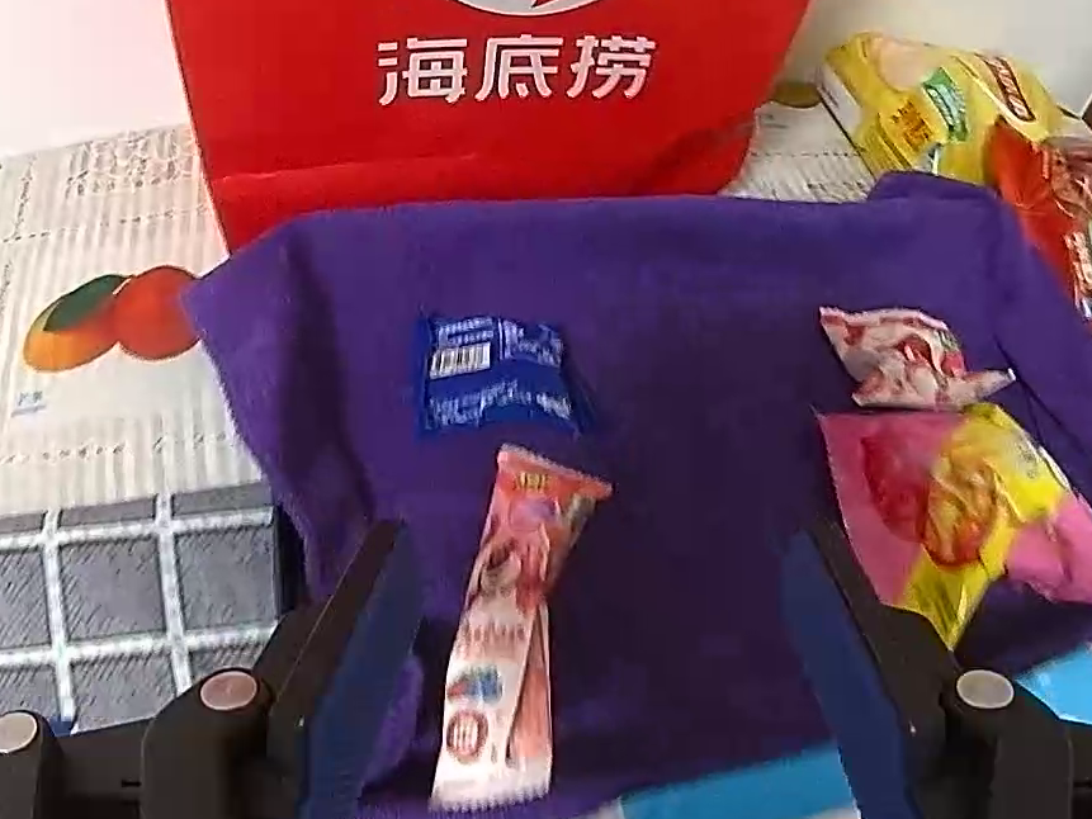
<question>Does the left side of the frame lie nearer to the pink-and-yellow bag at 975,525 than the right side does?</question>
<answer>no</answer>
<question>Split the photo with one vertical cut so the red-and-white wrapper and the small blue packet at 500,375 land in different parts: is the red-and-white wrapper in the left or right part?</question>
<answer>right</answer>
<question>Suppose a pointer is wrongly resting on the small blue packet at 500,375 instead of the red-and-white wrapper. To fix it, should it slide left or right in the picture?</question>
<answer>right</answer>
<question>In standard image coordinates, is the x value of the pink-and-yellow bag at 975,525 greater than half the image width?</question>
<answer>yes</answer>
<question>Would the red-and-white wrapper need a longer hook than the long pink stick packet at 506,639 to pull it in to the camera?</question>
<answer>yes</answer>
